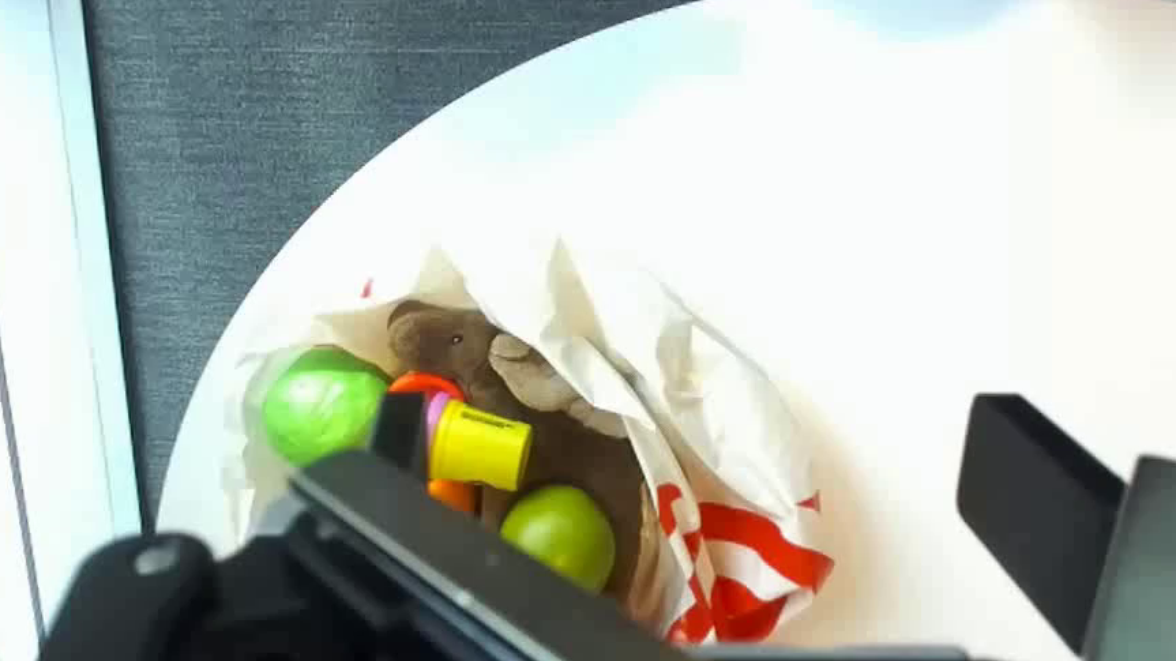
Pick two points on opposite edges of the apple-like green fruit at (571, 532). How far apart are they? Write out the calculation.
Actual size ≈ 6.3 cm
Edges: (519, 500), (614, 559)
Size in pixels = √((614 - 519)² + (559 - 500)²) = 112 px
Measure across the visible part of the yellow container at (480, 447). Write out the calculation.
Actual size ≈ 3.8 cm
Edges: (474, 481), (484, 412)
Size in pixels = √((484 - 474)² + (481 - 412)²) = 70 px
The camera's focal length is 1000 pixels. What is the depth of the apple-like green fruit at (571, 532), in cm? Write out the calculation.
Distance from the camera = focal length · actual size / size in pixels = 1000 · 6.3 / 112 = 56.2 cm
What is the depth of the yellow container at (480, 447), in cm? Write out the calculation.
Distance from the camera = focal length · actual size / size in pixels = 1000 · 3.8 / 70 = 54.3 cm
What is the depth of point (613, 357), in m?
0.561
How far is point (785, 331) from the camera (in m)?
0.588
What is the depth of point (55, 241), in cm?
152.8
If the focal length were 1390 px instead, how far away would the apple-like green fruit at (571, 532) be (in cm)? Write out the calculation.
Distance from the camera = focal length · actual size / size in pixels = 1390 · 6.3 / 112 = 78.2 cm
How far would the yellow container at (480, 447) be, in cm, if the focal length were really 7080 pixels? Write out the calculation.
Distance from the camera = focal length · actual size / size in pixels = 7080 · 3.8 / 70 = 384.3 cm
